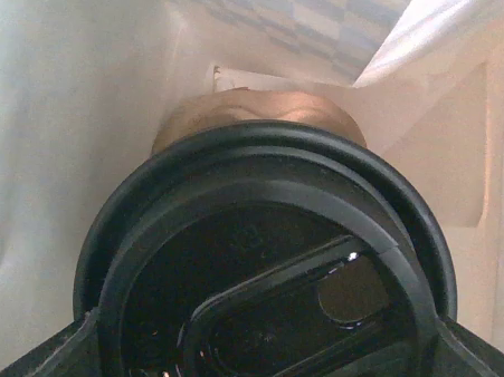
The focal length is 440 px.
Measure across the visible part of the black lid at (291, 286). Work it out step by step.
Actual size ≈ 8.6 cm
Opposite edges: (76, 285), (454, 288)
Apparent size = √((454 − 76)² + (288 − 285)²) = 378 px
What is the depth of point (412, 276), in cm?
8.1
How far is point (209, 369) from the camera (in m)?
0.090
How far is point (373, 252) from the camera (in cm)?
8.2
